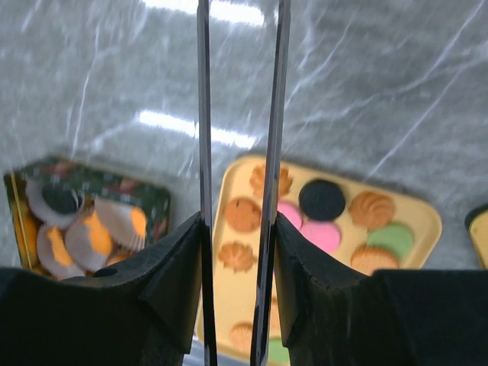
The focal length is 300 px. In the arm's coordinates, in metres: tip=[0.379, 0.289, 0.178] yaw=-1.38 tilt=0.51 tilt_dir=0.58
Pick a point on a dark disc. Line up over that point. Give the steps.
Dark disc: at (321, 198)
Spot straight below the gripper: (279, 139)
Error right in the image ≈ 0.045 m
Error up in the image ≈ -0.059 m
Image right, in the arm's axes = (cos(yaw), sin(yaw)) = (cos(-1.38), sin(-1.38)) = (0.190, -0.982)
Image up, in the arm's axes = (-sin(yaw), cos(yaw)) = (0.982, 0.190)
Move = error right · image right + error up · image up = 0.045 · (0.190, -0.982) + (-0.059) · (0.982, 0.190) = (-0.049, -0.055) m
Target = tip + move = (0.379, 0.289) + (-0.049, -0.055) = (0.330, 0.234) m
Length of the move = √((-0.049)² + (-0.055)²) = 0.074 m
Lined up already (within 0.02 m)? 0.074 ≥ 0.02, so no
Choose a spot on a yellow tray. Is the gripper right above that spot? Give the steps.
Yellow tray: at (234, 291)
Spot straight below the gripper: (279, 139)
Error right in the image ≈ -0.053 m
Error up in the image ≈ -0.209 m
Image right, in the arm's axes = (cos(yaw), sin(yaw)) = (cos(-1.38), sin(-1.38)) = (0.190, -0.982)
Image up, in the arm's axes = (-sin(yaw), cos(yaw)) = (0.982, 0.190)
Move = error right · image right + error up · image up = -0.053 · (0.190, -0.982) + (-0.209) · (0.982, 0.190) = (-0.215, 0.012) m
Target = tip + move = (0.379, 0.289) + (-0.215, 0.012) = (0.164, 0.301) m
Length of the move = √((-0.215)² + 0.012²) = 0.215 m
Lined up (within 0.02 m)? 0.215 ≥ 0.02, so no
